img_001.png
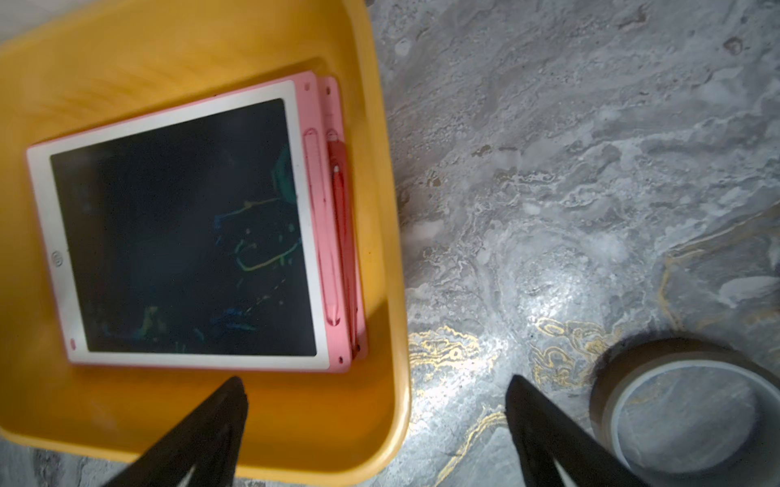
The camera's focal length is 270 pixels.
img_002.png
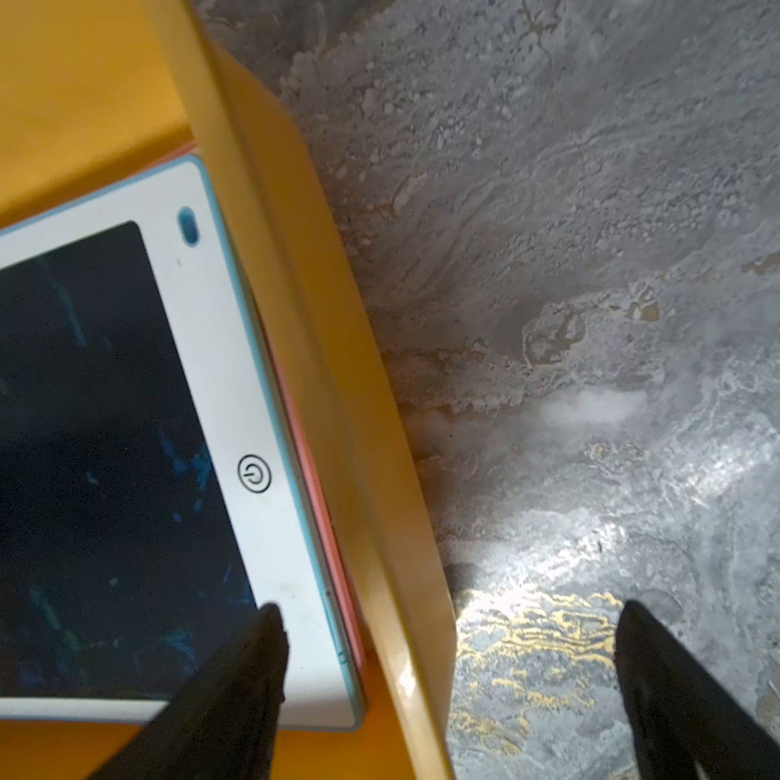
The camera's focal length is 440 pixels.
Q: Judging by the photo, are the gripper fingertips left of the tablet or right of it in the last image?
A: right
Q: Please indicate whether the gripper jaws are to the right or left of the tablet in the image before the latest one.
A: right
